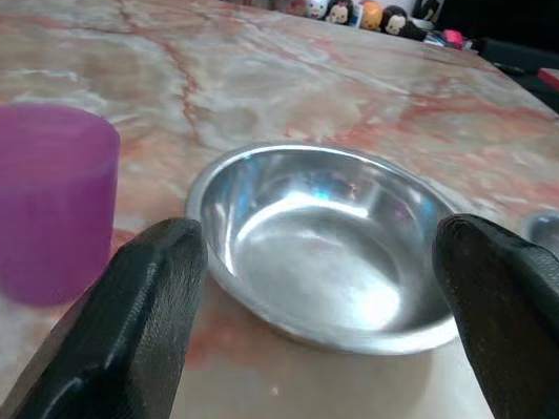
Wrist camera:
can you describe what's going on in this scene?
a shiny, empty metal bowl sits on a marbled surface in pink, cream and grey tones, with two black gripper fingers reaching in on either side of it. there's a purple cup on the left and part of another shiny metal item at the right edge. a row of small figures with round heads lines the far edge in the background.
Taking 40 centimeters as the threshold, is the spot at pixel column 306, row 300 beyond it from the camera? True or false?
false
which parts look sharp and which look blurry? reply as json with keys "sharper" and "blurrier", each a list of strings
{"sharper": ["metal bowl", "gripper fingers"], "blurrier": ["figures at the far edge", "purple cup"]}
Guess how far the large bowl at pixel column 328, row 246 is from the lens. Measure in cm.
29 centimeters
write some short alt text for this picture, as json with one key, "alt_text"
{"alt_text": "a shiny metal bowl on a marbled surface between two black gripper fingers, with a purple cup to the left"}
